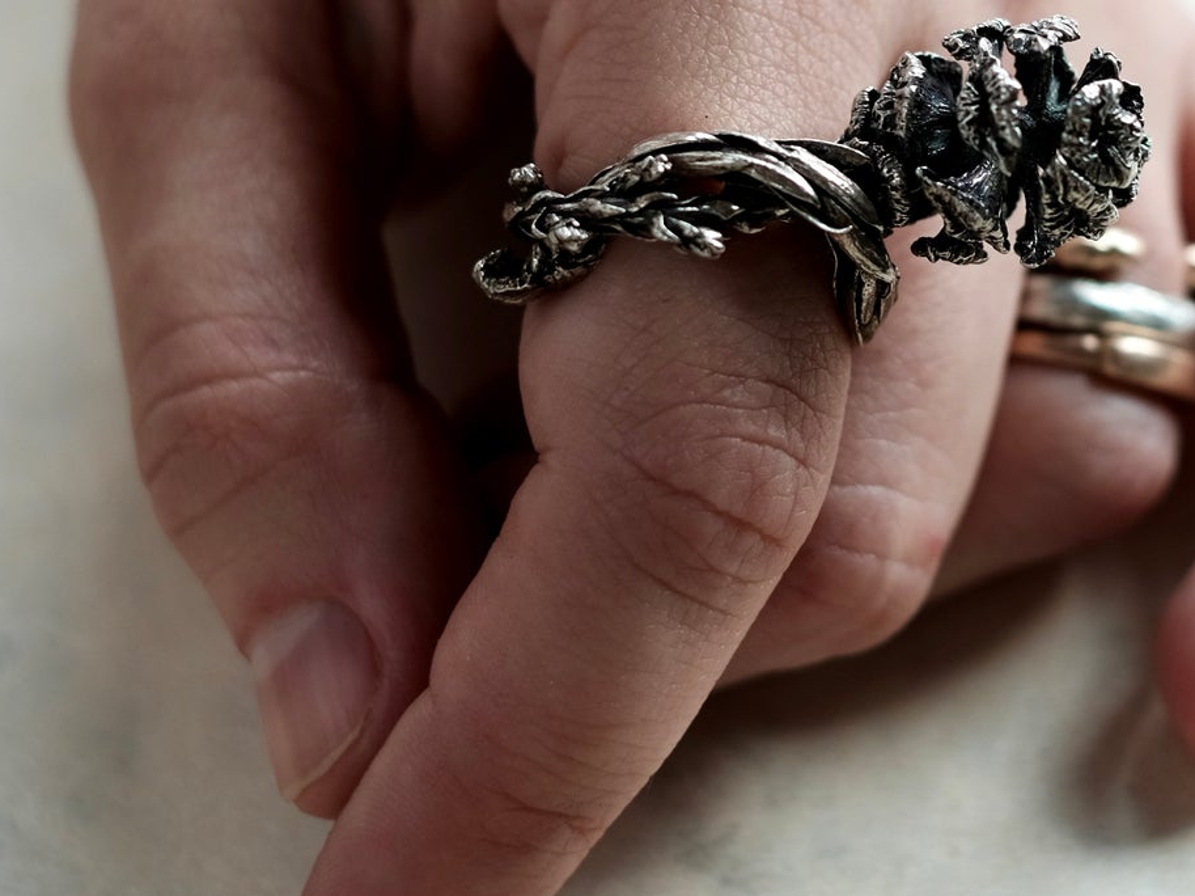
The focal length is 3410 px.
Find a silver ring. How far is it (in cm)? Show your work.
Position in the image: (868, 174)
Opposite edges: (471, 271), (1140, 123)
Apparent span = sqrt((1140 - 471)**2 + (271 - 123)**2) = 685 px
Real span ~ 4.5 cm
Distance = focal length * real span / apparent span = 3410 * 4.5 / 685 = 22.4 cm
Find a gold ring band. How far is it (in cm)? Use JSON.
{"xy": [1121, 359], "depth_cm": 25.7}
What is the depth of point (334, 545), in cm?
23.2
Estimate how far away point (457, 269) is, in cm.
26.8
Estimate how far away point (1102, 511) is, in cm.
25.7
